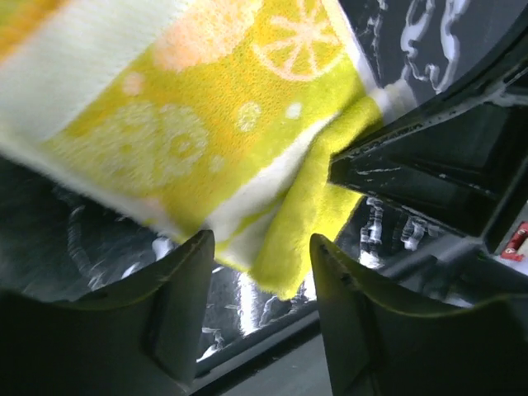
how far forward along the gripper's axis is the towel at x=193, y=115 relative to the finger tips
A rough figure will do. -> The approach depth from the fingertips to the towel at x=193, y=115 is about 0.02 m.
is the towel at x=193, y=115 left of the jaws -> yes
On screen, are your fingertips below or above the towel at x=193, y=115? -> In the photo, the fingertips are below the towel at x=193, y=115.
